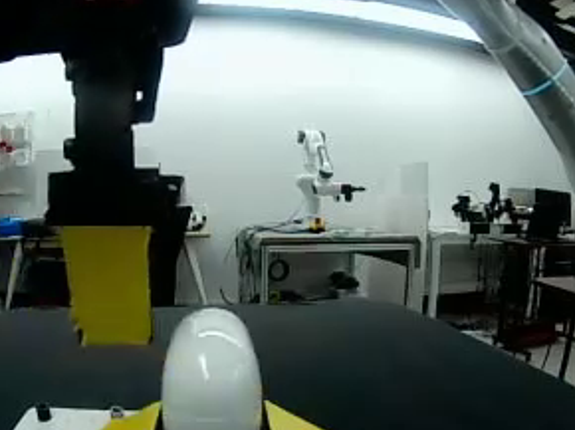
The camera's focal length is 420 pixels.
[request] How far off is the surface at (236, 66) from whoever took this picture?
1. 3.1 meters 2. 1.7 meters
[reply] 1
[request] Estimate depth: the surface at (256, 155).
1. 1.7 meters 2. 3.1 meters 3. 1.0 meters 4. 0.5 meters
[reply] 2
[request] Find the distance between the surface at (256, 155) and the surface at (409, 151).
1. 1.3 meters 2. 2.8 meters
[reply] 1
[request] Estimate the distance between the camera and the surface at (435, 270).
1. 2.9 meters 2. 1.8 meters
[reply] 1
[request] Estimate how far from the lens the surface at (534, 242) is.
1. 2.3 meters 2. 1.1 meters
[reply] 1
[request] What depth does the camera see the surface at (550, 322) at?
1. 4.0 meters 2. 2.8 meters
[reply] 2
